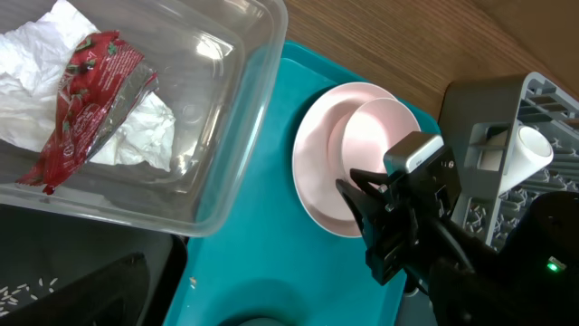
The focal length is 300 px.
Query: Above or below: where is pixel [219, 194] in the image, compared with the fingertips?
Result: Pixel [219, 194] appears above the fingertips in the image.
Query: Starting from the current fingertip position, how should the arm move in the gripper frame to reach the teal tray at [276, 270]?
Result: Along the gripper's own axes, the teal tray is offset from the fingertips by 1.7 cm left, 19.1 cm down and 18.4 cm forward.
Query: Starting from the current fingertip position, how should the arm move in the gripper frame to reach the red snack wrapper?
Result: Along the gripper's own axes, the red snack wrapper is offset from the fingertips by 13.3 cm left, 3.3 cm up and 14.6 cm forward.
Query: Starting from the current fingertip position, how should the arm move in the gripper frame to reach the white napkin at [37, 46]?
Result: Along the gripper's own axes, the white napkin is offset from the fingertips by 18.8 cm left, 5.5 cm up and 16.1 cm forward.
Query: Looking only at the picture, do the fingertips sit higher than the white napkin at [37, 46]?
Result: No.
